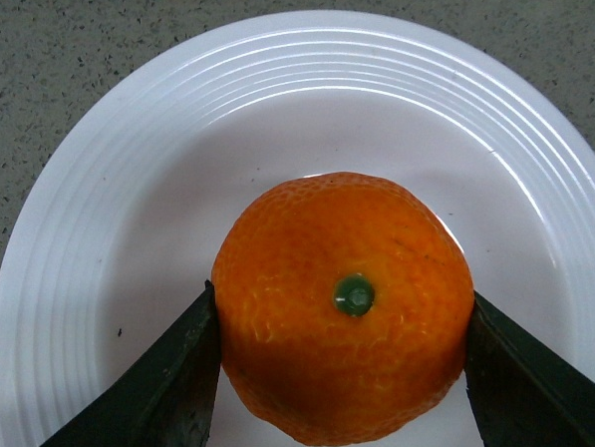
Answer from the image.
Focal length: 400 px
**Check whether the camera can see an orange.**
yes

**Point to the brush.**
I don't see the brush anywhere in the frame.

